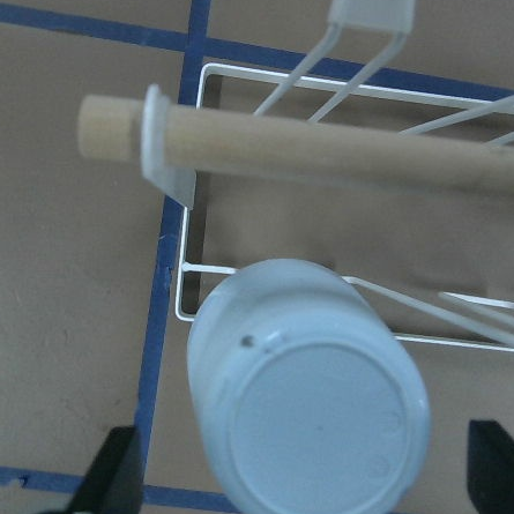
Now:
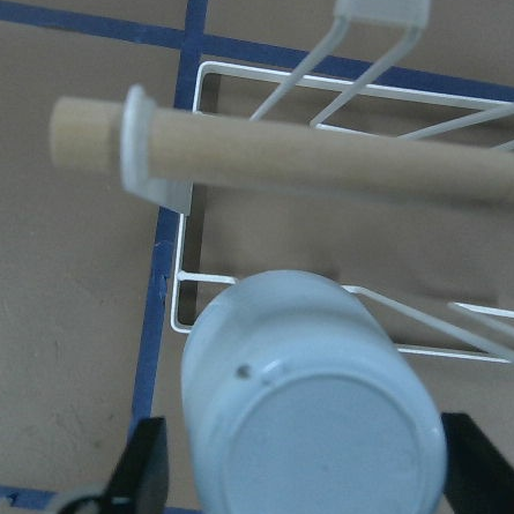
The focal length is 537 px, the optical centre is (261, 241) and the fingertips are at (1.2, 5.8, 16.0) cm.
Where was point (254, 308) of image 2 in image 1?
[256, 290]
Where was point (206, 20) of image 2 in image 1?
[208, 24]
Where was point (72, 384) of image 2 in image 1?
[81, 370]
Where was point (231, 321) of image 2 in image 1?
[235, 301]
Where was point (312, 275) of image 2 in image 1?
[309, 263]
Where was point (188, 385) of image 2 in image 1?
[195, 361]
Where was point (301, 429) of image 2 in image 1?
[299, 393]
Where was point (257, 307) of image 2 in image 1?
[258, 289]
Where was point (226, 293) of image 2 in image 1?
[228, 280]
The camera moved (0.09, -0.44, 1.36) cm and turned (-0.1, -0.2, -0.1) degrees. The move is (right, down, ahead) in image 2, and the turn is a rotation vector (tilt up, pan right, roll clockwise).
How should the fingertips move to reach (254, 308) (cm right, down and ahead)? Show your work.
Match in image 1: (256, 290)
Lens distortion: small
Without the rotation = (256, 290) rotated by (0.1, 0.2, 0.1) degrees = (258, 289)
Shift in y = 289 - 308 = -19 px
Pixels from centre = 289 - 241 = 48 px
Depth = (focal length * move down - pixels from centre * move ahead) / shift = (537 * (-0.44) - 48 * 1.36) / (-19) = (-236.28 - 65.28) / (-19) = -301.56 / (-19) = 15.9 cm
Right of the camera = (x - centre x) * depth / focal length = (254 - 261) * 15.9 / 537 = -0.2 cm
Down from the camera = (y - centre y) * depth / focal length = (308 - 241) * 15.9 / 537 = 2.0 cm
Offset = (right, down, depth) - fingertips = (-0.2, 2.0, 15.9) - (1.2, 5.8, 16.0) = (-1.4, -3.8, -0.1) cm
If I closed now, would that point be between the fingertips? no
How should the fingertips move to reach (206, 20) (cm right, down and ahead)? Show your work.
Match in image 1: (208, 24)
Lens distortion: small
Without the rotation = (208, 24) rotated by (0.1, 0.2, 0.1) degrees = (210, 23)
Shift in x = 210 - 206 = 4 px, too small to triangulate
Depth by eye ~ 26.9 cm
Right of the camera = (x - centre x) * depth / focal length = (206 - 261) * 26.9 / 537 = -2.8 cm
Down from the camera = (y - centre y) * depth / focal length = (20 - 241) * 26.9 / 537 = -11.1 cm
Offset = (right, down, depth) - fingertips = (-2.8, -11.1, 26.9) - (1.2, 5.8, 16.0) = (-4.0, -16.9, 10.9) cm
If I closed now, would that point be between the fingertips? no
